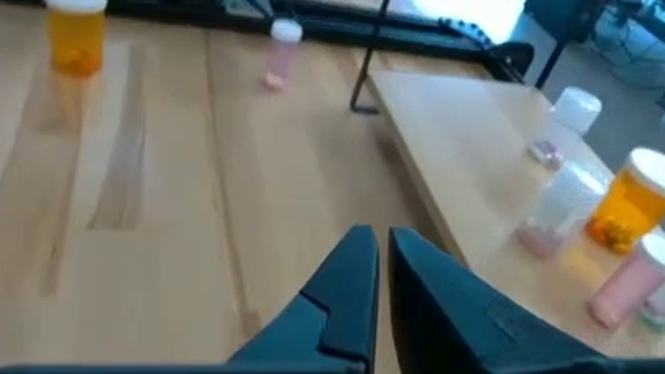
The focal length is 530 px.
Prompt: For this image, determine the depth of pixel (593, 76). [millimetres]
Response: It's 3084 millimetres away.

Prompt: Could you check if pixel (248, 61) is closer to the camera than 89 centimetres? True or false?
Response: true

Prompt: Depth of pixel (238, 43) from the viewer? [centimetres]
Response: Close to 55.2 centimetres.

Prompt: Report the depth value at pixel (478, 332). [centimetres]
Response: Maybe 6.6 centimetres.

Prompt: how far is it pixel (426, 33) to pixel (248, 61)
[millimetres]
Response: approx 250 millimetres

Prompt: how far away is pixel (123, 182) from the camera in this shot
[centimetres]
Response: Depth: 36.8 centimetres.

